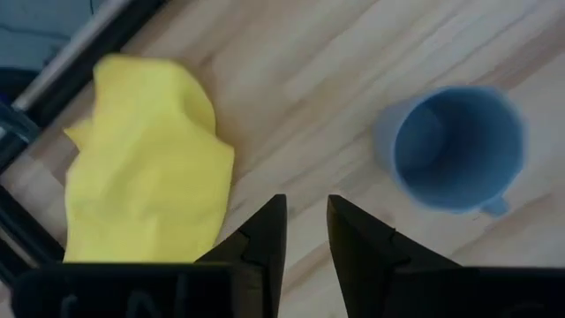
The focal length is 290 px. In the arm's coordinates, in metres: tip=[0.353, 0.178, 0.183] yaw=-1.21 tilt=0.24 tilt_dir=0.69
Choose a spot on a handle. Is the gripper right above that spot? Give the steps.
Handle: at (495, 208)
Going straight down, the gripper lands at: (309, 156)
Error right in the image: about 0.141 m
Error up in the image: about -0.030 m
Image right, in the arm's axes = (cos(yaw), sin(yaw)) = (cos(-1.21), sin(-1.21)) = (0.353, -0.936)
Image up, in the arm's axes = (-sin(yaw), cos(yaw)) = (0.936, 0.353)
Move = error right * image right + error up * image up = 0.141 * (0.353, -0.936) + (-0.030) * (0.936, 0.353) = (0.022, -0.143) m
New position = tip + move = (0.353, 0.178) + (0.022, -0.143) = (0.375, 0.035) m
Distance to move = sqrt(0.022^2 + (-0.143)^2) = 0.145 m
Lined up (within 0.02 m)? 0.145 >= 0.02, so no
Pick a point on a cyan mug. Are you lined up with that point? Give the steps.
Cyan mug: at (448, 135)
Going straight down, the gripper lands at: (309, 156)
Error right in the image: about 0.134 m
Error up in the image: about 0.023 m
Image right, in the arm's axes = (cos(yaw), sin(yaw)) = (cos(-1.21), sin(-1.21)) = (0.353, -0.936)
Image up, in the arm's axes = (-sin(yaw), cos(yaw)) = (0.936, 0.353)
Move = error right * image right + error up * image up = 0.134 * (0.353, -0.936) + 0.023 * (0.936, 0.353) = (0.069, -0.117) m
New position = tip + move = (0.353, 0.178) + (0.069, -0.117) = (0.422, 0.061) m
Distance to move = sqrt(0.069^2 + (-0.117)^2) = 0.136 m
Lined up (within 0.02 m)? 0.136 >= 0.02, so no
